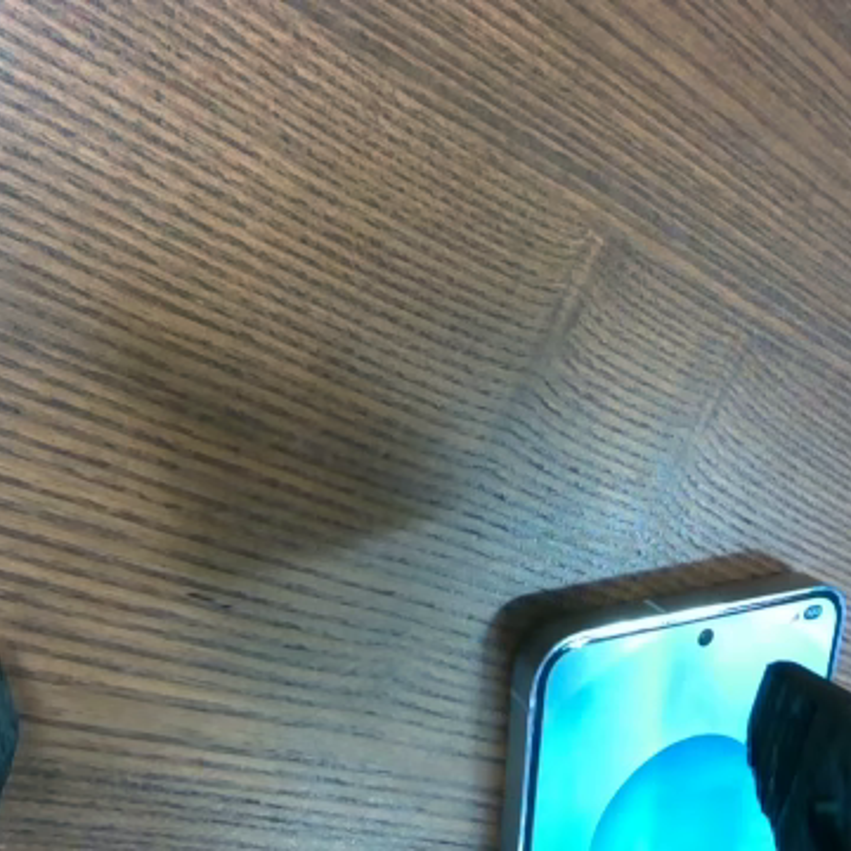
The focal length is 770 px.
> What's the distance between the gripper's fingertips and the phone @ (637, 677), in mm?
56
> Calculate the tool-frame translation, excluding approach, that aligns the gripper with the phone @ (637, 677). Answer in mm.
42 right, 23 down
